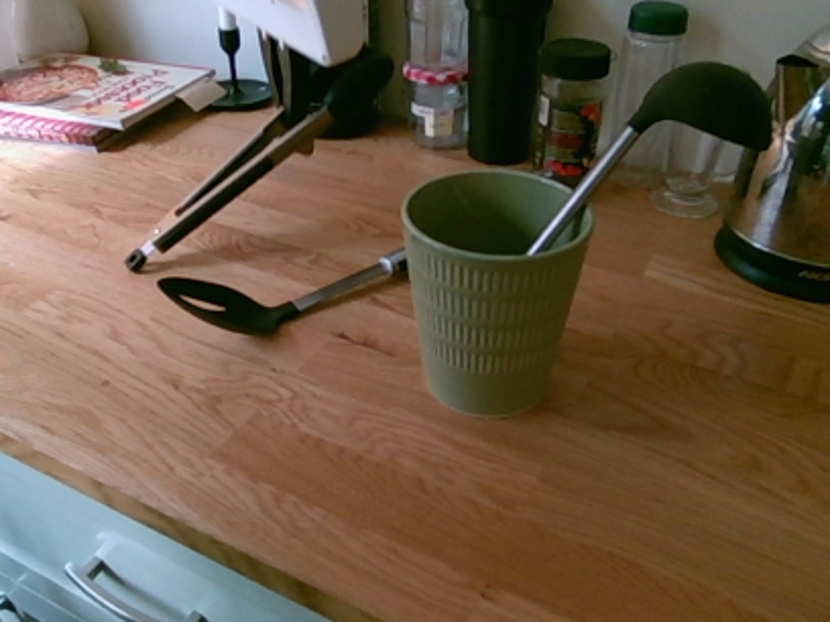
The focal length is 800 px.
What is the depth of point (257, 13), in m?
0.696
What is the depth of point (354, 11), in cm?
63.0
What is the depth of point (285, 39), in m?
0.674
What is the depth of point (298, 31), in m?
0.652
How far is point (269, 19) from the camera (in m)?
0.683
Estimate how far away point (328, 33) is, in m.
0.622
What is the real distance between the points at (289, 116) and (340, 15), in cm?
14.7
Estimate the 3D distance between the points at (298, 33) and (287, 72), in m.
0.063
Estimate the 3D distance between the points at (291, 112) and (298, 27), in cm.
10.9
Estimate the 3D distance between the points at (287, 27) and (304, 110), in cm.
10.4
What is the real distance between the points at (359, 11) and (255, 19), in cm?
12.0
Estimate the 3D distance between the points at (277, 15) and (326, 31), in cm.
7.2
